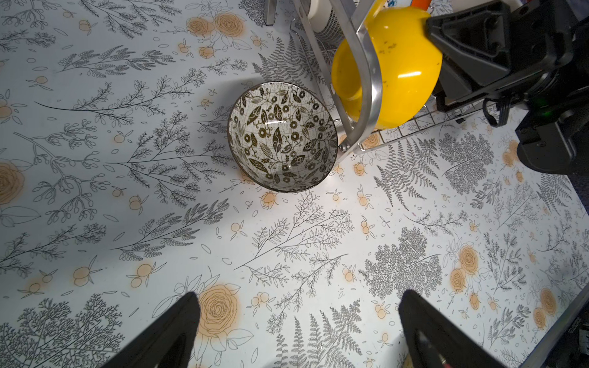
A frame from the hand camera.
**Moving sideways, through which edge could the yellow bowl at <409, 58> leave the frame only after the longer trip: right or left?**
left

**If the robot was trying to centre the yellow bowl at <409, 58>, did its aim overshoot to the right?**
no

